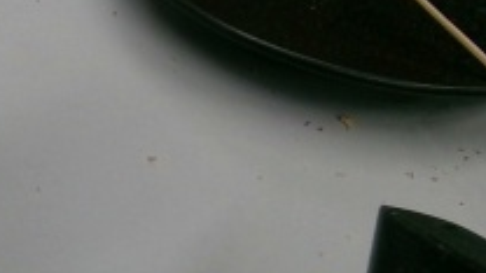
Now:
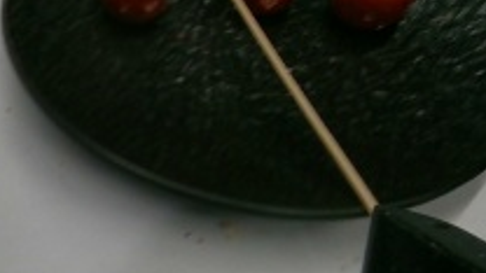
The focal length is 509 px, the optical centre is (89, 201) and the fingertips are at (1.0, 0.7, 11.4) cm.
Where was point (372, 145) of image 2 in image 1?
out of view
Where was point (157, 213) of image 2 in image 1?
[275, 104]
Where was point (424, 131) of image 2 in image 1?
out of view
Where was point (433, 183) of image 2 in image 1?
out of view
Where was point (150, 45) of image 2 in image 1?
out of view
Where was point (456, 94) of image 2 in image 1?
out of view
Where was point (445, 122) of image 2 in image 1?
out of view
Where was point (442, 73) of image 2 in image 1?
out of view
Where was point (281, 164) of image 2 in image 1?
[401, 58]
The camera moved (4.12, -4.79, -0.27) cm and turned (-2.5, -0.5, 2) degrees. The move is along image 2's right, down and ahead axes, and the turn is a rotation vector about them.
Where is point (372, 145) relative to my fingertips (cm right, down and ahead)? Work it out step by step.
Match in image 1: out of view, so can't triangulate
Depth by eye: about 17.9 cm
Right of the camera = (x - centre x) * depth / focal length = (372 - 89) * 17.9 / 509 = 10.0 cm
Down from the camera = (y - centre y) * depth / focal length = (145 - 201) * 17.9 / 509 = -2.0 cm
Offset = (right, down, depth) - fingertips = (10.0, -2.0, 17.9) - (1.0, 0.7, 11.4) = (9.0, -2.7, 6.5) cm
Is that point where the fingertips would close? no
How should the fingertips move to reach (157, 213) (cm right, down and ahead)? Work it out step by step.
Match in image 1: (275, 104)
Lens distortion: small
With the camera's turn undone = (275, 104) rotated by (2.5, 0.5, -2) degrees = (278, 74)
Shift in y = 74 - 213 = -139 px
Pixels from centre = 74 - 201 = -127 px
Depth = (focal length * move down - pixels from centre * move ahead) / shift = (509 * (-4.79) - (-127) * (-0.27)) / (-139) = (-2438.11 - 34.29) / (-139) = -2472.4 / (-139) = 17.8 cm
Right of the camera = (x - centre x) * depth / focal length = (157 - 89) * 17.8 / 509 = 2.4 cm
Down from the camera = (y - centre y) * depth / focal length = (213 - 201) * 17.8 / 509 = 0.4 cm
Offset = (right, down, depth) - fingertips = (2.4, 0.4, 17.8) - (1.0, 0.7, 11.4) = (1.4, -0.3, 6.4) cm
Is that point where the fingertips would close? no
